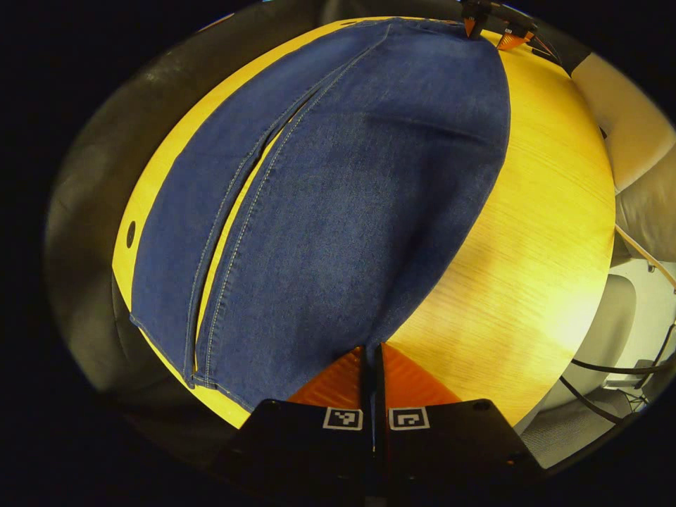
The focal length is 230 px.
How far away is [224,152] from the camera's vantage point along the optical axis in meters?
0.218

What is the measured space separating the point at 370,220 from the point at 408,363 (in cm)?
10.3

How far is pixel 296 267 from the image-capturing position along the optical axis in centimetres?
16.0

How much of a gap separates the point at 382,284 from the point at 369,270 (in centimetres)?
1.3

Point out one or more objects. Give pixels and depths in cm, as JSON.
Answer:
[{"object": "yellow wood-grain table", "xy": [531, 247], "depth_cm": 11.0}]

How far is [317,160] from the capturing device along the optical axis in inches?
6.60

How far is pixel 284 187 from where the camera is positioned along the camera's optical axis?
17.5 centimetres

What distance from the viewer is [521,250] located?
113 mm

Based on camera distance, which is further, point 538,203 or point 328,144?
point 328,144

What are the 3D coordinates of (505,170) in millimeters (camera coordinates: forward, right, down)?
(121, 119, -72)

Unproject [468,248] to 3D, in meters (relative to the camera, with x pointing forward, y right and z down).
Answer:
(0.126, 0.083, -0.004)

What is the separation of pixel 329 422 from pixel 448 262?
0.120 meters

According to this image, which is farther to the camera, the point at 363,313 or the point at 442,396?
the point at 363,313

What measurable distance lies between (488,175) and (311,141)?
0.480 ft

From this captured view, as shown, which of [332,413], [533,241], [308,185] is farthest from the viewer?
[308,185]

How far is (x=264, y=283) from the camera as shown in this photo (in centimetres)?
16.9

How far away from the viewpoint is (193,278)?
0.680ft

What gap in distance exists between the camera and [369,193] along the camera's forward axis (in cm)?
14.9
